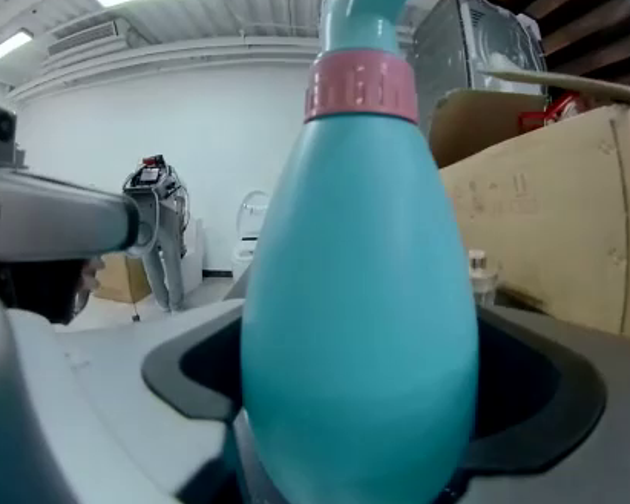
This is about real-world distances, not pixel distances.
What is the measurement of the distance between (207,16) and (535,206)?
10.164 ft

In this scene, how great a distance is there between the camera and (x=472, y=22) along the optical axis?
493 millimetres

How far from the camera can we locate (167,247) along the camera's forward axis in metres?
1.72

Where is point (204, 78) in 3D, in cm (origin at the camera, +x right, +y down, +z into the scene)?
(-139.9, -190.3, 216.6)

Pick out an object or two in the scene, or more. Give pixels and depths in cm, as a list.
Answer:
- ribbed pink collar [362,89]: 5.4 cm

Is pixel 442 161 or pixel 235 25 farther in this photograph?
pixel 235 25

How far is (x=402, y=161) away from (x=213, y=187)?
2.78 m

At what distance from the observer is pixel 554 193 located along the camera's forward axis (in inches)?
7.63

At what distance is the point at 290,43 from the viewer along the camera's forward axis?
1.69 meters

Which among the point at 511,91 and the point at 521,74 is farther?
the point at 511,91

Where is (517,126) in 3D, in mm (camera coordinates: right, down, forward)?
(635, -370, 481)

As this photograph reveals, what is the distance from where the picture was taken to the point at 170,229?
66.43 inches

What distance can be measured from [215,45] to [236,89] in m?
0.56

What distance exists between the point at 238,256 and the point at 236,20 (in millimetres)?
2476

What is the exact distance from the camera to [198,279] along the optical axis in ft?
8.35

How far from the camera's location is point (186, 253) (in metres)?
2.26

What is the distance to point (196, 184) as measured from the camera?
248.2 centimetres

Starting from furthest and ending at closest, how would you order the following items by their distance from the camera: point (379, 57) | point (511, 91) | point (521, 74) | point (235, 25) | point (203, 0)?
point (235, 25), point (203, 0), point (511, 91), point (521, 74), point (379, 57)
